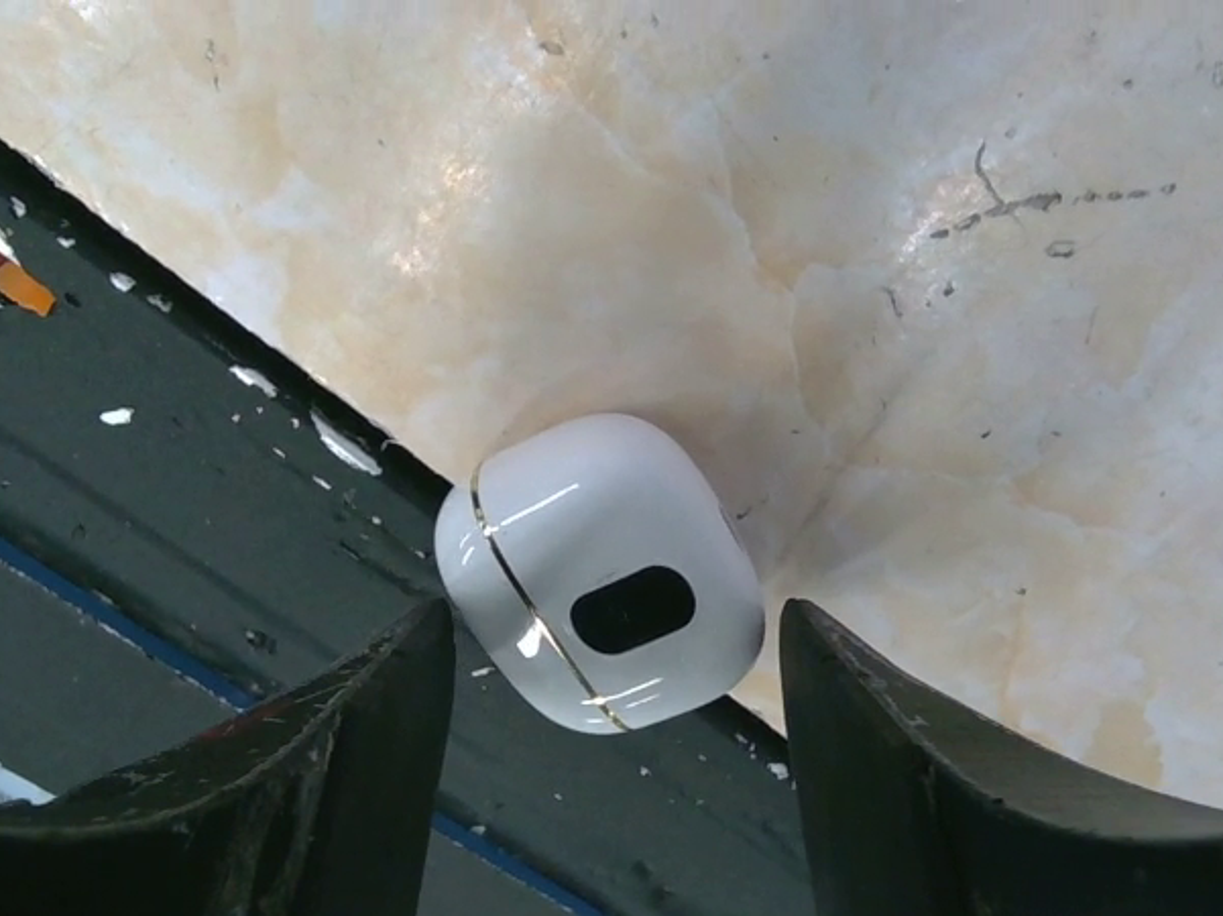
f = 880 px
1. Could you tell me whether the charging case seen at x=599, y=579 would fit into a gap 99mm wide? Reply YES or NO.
YES.
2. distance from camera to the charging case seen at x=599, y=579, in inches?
Somewhere near 5.0in.
